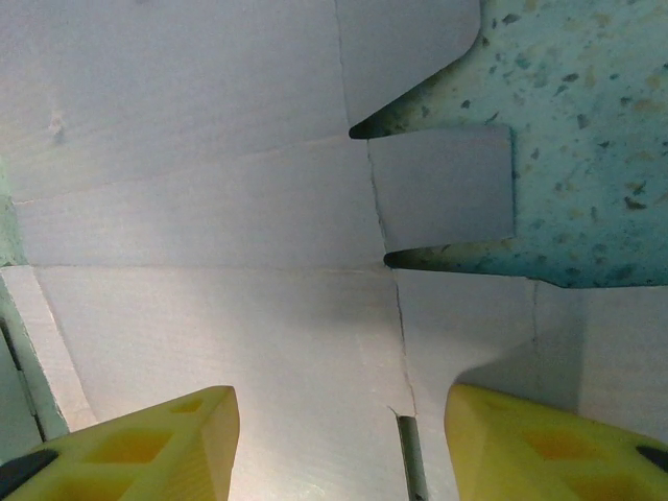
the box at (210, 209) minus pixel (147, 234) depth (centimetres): -2.5
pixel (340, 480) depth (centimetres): 13.4
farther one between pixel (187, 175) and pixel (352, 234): pixel (187, 175)
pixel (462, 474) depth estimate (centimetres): 8.3
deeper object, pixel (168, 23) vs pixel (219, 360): pixel (219, 360)
